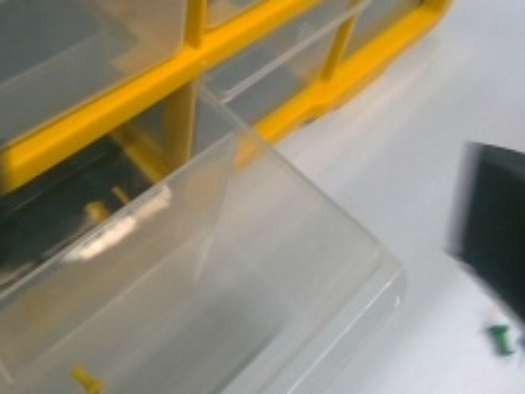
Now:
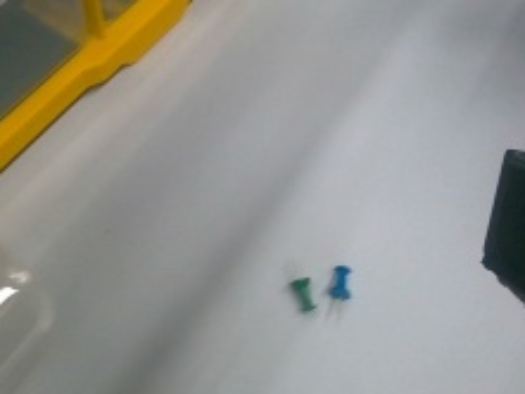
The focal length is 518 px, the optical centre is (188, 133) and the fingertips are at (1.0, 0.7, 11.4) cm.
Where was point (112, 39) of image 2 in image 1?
[335, 83]
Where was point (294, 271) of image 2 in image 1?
[490, 318]
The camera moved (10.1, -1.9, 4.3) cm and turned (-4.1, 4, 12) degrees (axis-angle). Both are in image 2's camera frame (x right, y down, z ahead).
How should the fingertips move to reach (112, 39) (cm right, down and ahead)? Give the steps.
Same point in image 1: (335, 83)
Lens distortion: small
Without the rotation = (335, 83) rotated by (4.1, -4, -12) degrees = (281, 21)
Disparity in x = 281 − 112 = 169 px
Pixels from centre = 281 − 188 = 93 px
Depth = (focal length × move right − pixels from centre × move ahead) ÷ disparity = (518 × 10.1 − 93 × 4.3) ÷ 169 = (5231.8 − 399.9) ÷ 169 = 4831.9 ÷ 169 = 28.6 cm
Right of the camera = (x − centre x) × depth ÷ focal length = (112 − 188) × 28.6 ÷ 518 = -4.2 cm
Down from the camera = (y − centre y) × depth ÷ focal length = (39 − 133) × 28.6 ÷ 518 = -5.2 cm
From the fingertips = (right, down, depth) − fingertips = (-4.2, -5.2, 28.6) − (1.0, 0.7, 11.4) = (-5.2, -5.9, 17.2) cm
Between the fingers? no
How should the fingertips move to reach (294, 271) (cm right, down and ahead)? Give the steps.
Same point in image 1: (490, 318)
Lens distortion: small
Without the rotation = (490, 318) rotated by (4.1, -4, -12) degrees = (465, 212)
Disparity in x = 465 − 294 = 171 px
Pixels from centre = 465 − 188 = 277 px
Depth = (focal length × move right − pixels from centre × move ahead) ÷ disparity = (518 × 10.1 − 277 × 4.3) ÷ 171 = (5231.8 − 1191.1) ÷ 171 = 4040.7 ÷ 171 = 23.6 cm
Right of the camera = (x − centre x) × depth ÷ focal length = (294 − 188) × 23.6 ÷ 518 = 4.8 cm
Down from the camera = (y − centre y) × depth ÷ focal length = (271 − 133) × 23.6 ÷ 518 = 6.3 cm
From the fingertips = (right, down, depth) − fingertips = (4.8, 6.3, 23.6) − (1.0, 0.7, 11.4) = (3.8, 5.6, 12.2) cm
Between the fingers? no
